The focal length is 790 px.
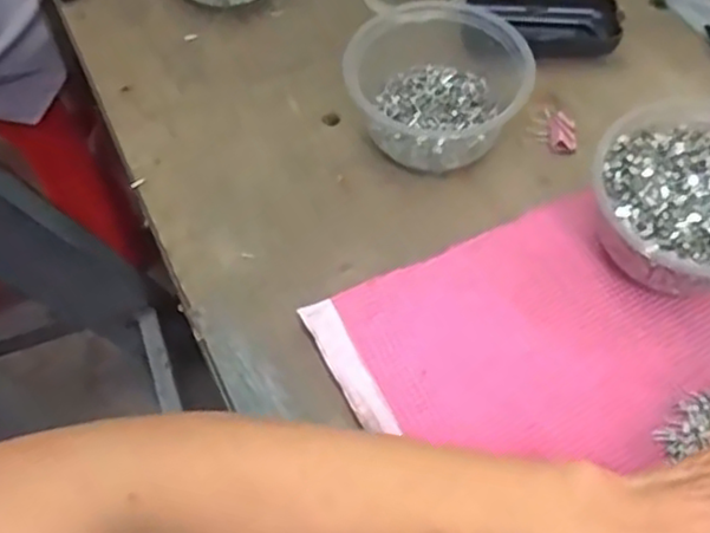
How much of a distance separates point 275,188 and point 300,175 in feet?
0.062

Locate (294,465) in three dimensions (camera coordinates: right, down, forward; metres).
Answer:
(-0.025, 0.082, 0.327)

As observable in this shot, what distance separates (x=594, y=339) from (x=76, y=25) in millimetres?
438

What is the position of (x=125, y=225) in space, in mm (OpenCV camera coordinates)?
(-391, -71, 1347)

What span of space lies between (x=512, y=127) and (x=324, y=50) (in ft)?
0.486

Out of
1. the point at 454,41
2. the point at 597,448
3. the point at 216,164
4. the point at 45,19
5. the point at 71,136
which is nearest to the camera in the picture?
the point at 597,448

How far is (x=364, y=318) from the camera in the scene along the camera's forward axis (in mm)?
448

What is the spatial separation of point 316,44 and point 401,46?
0.063 m

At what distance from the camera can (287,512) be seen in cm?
32.0

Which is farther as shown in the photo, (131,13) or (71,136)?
(71,136)

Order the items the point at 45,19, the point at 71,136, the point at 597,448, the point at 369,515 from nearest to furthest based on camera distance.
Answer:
1. the point at 369,515
2. the point at 597,448
3. the point at 45,19
4. the point at 71,136

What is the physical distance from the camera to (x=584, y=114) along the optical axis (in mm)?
549

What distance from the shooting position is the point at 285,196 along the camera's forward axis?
20.18 inches

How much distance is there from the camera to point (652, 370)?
43.9cm

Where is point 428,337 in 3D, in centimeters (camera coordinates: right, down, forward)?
(4.1, 4.0, 44.6)

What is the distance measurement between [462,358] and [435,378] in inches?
0.78

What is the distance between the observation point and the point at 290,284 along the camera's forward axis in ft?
1.566

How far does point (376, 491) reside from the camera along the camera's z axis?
1.068ft

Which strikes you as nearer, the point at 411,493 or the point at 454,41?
the point at 411,493

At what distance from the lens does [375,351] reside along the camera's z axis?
0.439m

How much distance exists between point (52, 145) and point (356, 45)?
0.808 m

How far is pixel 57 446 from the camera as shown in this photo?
31.9cm

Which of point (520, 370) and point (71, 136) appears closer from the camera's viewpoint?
point (520, 370)
